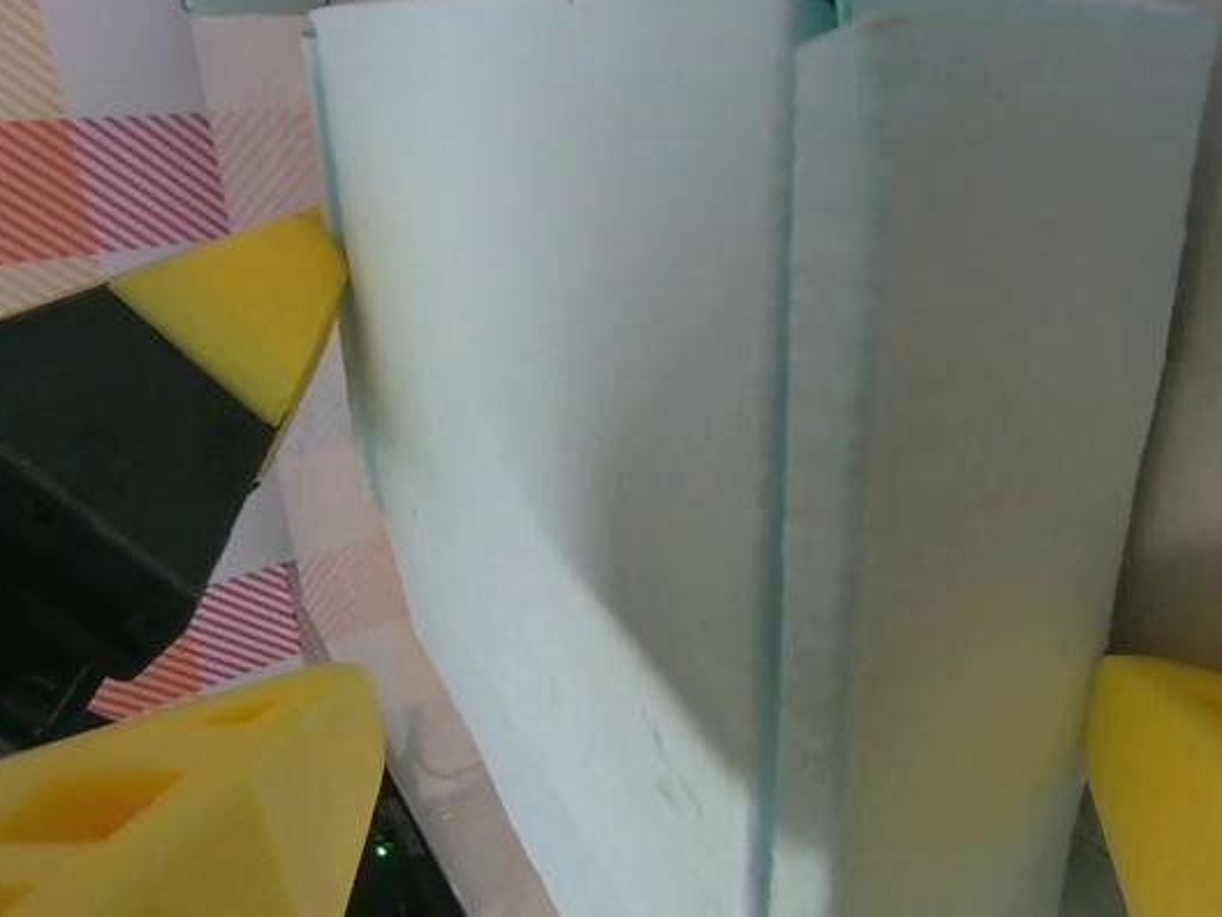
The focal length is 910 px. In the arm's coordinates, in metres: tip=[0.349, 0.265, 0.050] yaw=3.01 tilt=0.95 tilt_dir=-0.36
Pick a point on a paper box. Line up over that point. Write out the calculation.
Paper box: pixel (762, 267)
Spot straight below the gripper: (728, 707)
Gap right in the image: about 0.014 m
Gap up in the image: about 0.048 m
Image right, in the arm's axes = (cos(yaw), sin(yaw)) = (cos(3.01), sin(3.01)) = (-0.991, 0.131)
Image up, in the arm's axes = (-sin(yaw), cos(yaw)) = (-0.131, -0.991)
Move = gap right * image right + gap up * image up = 0.014 * (-0.991, 0.131) + 0.048 * (-0.131, -0.991) = (-0.020, -0.046) m
Goal = tip + move = (0.349, 0.265) + (-0.020, -0.046) = (0.329, 0.219) m
Distance to move = sqrt((-0.020)^2 + (-0.046)^2) = 0.050 m
Lined up already (within 0.02 m)? 0.050 >= 0.02, so no
